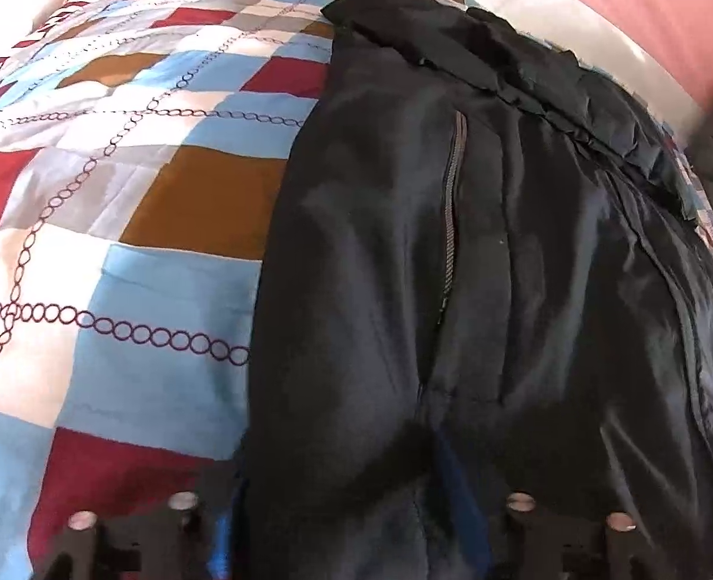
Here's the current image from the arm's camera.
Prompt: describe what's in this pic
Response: A black garment with a zip is spread out on a colourful checked bedspread, with dark gripper fingers along the bottom edge.

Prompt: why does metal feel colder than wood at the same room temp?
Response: Metal conducts heat away from your skin faster than wood does.

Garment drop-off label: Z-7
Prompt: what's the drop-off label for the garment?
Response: The drop-off label is Z-7.

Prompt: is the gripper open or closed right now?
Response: The gripper is open, with its two fingers apart.

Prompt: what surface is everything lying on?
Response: It's a bed with a multicoloured patchwork-style cover.

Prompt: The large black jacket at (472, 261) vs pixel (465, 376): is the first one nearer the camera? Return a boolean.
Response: false

